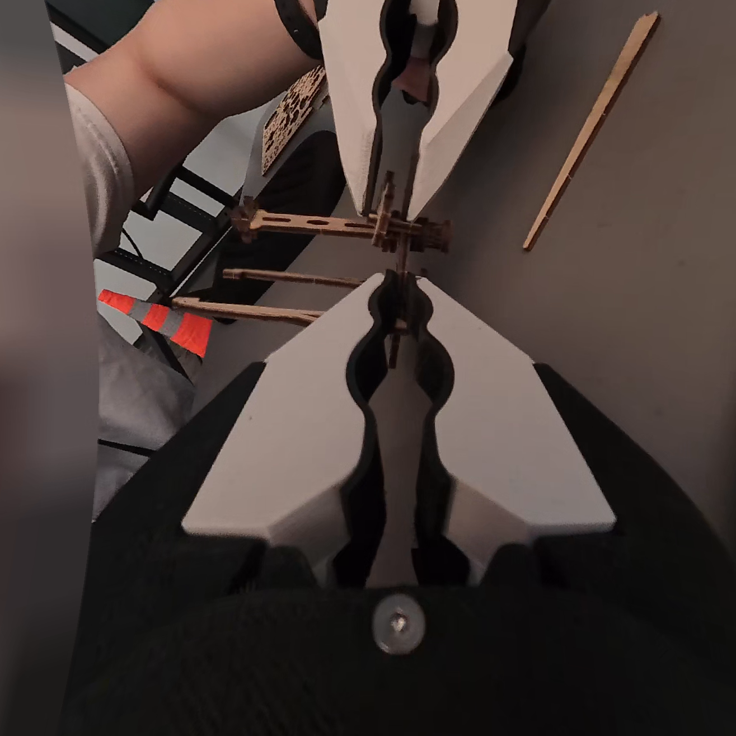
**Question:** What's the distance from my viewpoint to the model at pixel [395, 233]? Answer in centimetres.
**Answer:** 14.7 cm.

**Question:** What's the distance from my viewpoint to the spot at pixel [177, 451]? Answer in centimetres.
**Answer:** 8.1 cm.

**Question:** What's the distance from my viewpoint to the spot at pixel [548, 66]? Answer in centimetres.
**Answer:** 19.1 cm.

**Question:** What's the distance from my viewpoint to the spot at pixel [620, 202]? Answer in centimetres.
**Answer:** 13.9 cm.

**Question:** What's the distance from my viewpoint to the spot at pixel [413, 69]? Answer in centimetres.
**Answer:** 19.5 cm.

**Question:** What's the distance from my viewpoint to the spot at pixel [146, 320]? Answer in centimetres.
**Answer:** 196.5 cm.

